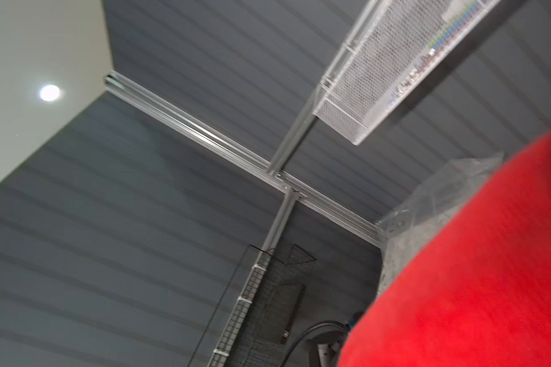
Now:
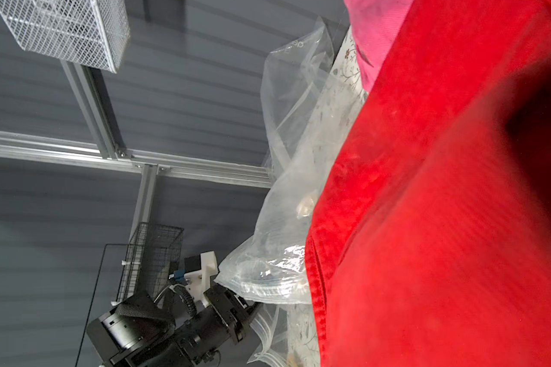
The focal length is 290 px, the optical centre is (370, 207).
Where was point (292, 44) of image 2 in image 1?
[470, 160]
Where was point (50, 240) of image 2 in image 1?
[211, 224]
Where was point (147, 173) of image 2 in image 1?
[290, 196]
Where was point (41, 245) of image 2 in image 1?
[205, 226]
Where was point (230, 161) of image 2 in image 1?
[350, 209]
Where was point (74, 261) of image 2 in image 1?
[221, 248]
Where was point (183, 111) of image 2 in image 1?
[348, 166]
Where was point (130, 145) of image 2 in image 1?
[288, 170]
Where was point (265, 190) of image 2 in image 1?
[365, 242]
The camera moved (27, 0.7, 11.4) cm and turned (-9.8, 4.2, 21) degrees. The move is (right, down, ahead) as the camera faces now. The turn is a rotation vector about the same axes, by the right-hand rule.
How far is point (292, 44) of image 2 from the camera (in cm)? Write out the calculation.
Same point in image 1: (470, 160)
Lens distortion: small, but non-square pixels can throw off triangulation
Depth ≈ 58.4 cm
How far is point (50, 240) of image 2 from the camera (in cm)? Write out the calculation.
Same point in image 1: (211, 224)
Lens distortion: small
Corrected for the turn = (211, 224) rotated by (9.8, -4.2, -21) degrees = (193, 237)
Parallax in x = 193 - 50 = 143 px
Pixels from centre = 193 - 370 = -177 px
Depth = (focal length · move right - pixels from centre · move ahead) / parallax = (290 · 27 - (-177) · 11.4) / 143 = (7830 - (-2017.8)) / 143 = 9847.8 / 143 = 68.9 cm
